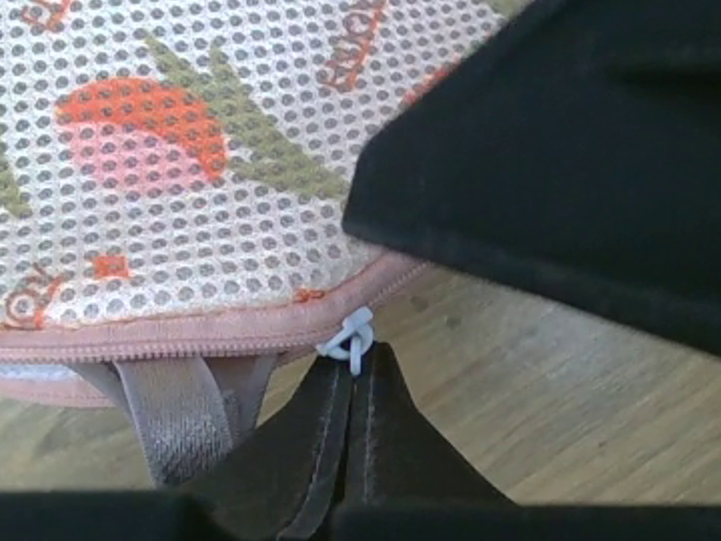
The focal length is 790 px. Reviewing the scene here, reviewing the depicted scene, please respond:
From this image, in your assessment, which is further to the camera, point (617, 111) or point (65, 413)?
point (65, 413)

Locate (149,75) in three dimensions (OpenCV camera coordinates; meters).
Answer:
(-0.035, -0.033, 0.132)

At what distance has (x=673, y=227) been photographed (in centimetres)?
6.6

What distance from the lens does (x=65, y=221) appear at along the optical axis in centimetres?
12.1

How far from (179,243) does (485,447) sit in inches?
4.84

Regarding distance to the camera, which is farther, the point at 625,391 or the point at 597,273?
the point at 625,391

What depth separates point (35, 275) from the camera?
11.7 centimetres

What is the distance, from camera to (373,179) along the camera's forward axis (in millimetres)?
91

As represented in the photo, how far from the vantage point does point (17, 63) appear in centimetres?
13.0

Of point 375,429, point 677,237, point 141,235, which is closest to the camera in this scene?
point 677,237

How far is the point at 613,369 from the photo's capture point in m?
0.213

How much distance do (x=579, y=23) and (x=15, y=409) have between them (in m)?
0.185

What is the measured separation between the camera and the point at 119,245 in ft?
0.392

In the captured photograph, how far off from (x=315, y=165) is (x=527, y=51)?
0.056 metres

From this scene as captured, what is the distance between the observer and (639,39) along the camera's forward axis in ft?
0.231

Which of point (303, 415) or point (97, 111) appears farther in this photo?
point (97, 111)

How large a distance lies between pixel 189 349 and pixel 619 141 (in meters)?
0.069

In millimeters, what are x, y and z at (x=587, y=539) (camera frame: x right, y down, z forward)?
(10, 11, 32)

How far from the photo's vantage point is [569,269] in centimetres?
7.2

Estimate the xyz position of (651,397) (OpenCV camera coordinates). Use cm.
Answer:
(8.1, 3.5, 21.4)

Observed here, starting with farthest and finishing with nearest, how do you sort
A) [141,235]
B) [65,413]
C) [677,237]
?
[65,413]
[141,235]
[677,237]

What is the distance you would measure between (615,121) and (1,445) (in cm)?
19.1

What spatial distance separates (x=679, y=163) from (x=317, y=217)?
68 mm
